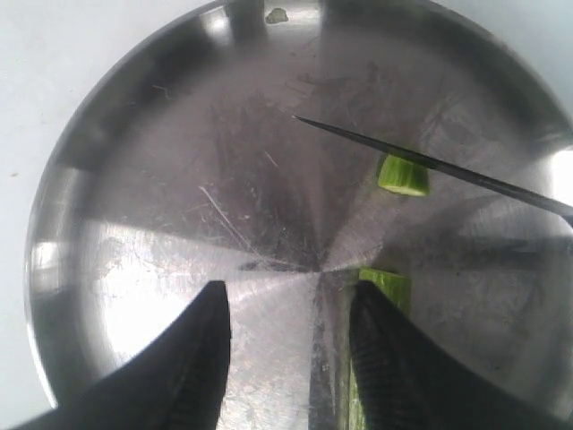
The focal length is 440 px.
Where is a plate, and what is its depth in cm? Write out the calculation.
Pixel: (183, 179)
Edges: (32, 214), (551, 214)
Apparent span = 551 - 32 = 519 px
Physical span ≈ 23.8 cm
Depth = focal length × physical span / apparent span = 440 × 23.8 / 519 = 20.2 cm
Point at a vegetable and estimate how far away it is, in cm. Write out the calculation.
Pixel: (400, 176)
Edges: (380, 169), (429, 185)
Apparent span = √((429 - 380)² + (185 - 169)²) = 52 px
Physical span ≈ 2.4 cm
Depth = focal length × physical span / apparent span = 440 × 2.4 / 52 = 20.3 cm
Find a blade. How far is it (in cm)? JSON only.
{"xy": [522, 194], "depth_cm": 20.6}
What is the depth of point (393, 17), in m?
0.21
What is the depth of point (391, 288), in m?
0.19
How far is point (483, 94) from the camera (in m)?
0.21
